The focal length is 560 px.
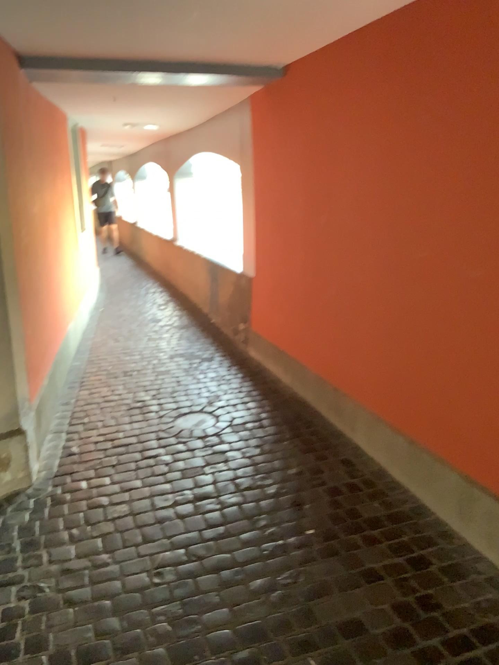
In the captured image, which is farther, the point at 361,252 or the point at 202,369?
the point at 202,369

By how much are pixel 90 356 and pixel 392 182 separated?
9.43 feet

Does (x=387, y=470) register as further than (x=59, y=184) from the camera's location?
No

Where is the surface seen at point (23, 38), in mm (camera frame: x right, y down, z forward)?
(-1096, -1408, 2693)

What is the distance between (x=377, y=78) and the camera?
255 centimetres

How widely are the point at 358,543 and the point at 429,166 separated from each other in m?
1.55

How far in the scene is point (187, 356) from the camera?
14.8 feet

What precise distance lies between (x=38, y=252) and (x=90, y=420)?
1.03 metres

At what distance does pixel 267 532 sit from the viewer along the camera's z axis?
7.56 feet

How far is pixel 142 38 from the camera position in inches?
105

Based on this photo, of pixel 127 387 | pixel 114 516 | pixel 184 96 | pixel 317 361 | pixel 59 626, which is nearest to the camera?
pixel 59 626

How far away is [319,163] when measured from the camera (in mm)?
3154

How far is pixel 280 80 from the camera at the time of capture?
3.55 m

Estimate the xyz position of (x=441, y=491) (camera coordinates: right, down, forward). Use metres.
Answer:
(0.81, 0.68, 2.36)

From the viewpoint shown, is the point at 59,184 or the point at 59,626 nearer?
the point at 59,626

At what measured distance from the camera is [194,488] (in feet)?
8.60

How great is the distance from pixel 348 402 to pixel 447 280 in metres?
1.14

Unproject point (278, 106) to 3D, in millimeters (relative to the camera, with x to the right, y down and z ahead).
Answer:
(181, -1470, 3660)

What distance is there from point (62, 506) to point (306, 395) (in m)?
1.66

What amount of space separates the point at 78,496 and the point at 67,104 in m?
3.16

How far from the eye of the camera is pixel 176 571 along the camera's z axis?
6.84ft

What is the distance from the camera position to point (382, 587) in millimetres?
1997

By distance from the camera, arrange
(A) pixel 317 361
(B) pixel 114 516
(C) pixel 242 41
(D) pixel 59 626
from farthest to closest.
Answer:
(A) pixel 317 361, (C) pixel 242 41, (B) pixel 114 516, (D) pixel 59 626
